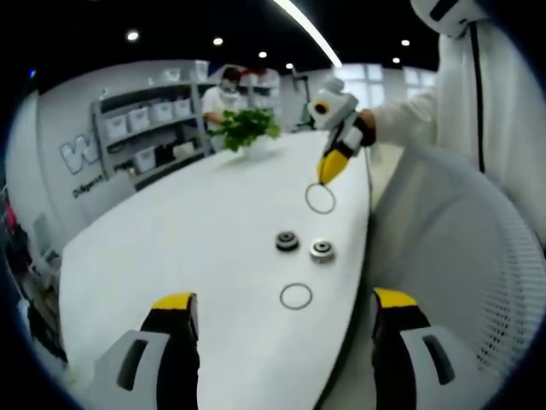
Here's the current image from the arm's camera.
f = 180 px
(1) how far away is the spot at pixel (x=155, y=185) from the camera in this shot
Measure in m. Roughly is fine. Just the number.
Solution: 0.88
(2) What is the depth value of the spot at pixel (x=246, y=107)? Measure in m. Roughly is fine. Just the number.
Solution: 3.29
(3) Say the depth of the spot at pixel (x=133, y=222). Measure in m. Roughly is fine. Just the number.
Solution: 0.50
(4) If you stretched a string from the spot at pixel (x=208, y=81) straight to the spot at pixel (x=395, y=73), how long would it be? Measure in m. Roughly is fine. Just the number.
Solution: 4.71
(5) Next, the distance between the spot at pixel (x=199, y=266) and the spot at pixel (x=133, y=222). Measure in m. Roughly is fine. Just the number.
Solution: 0.44
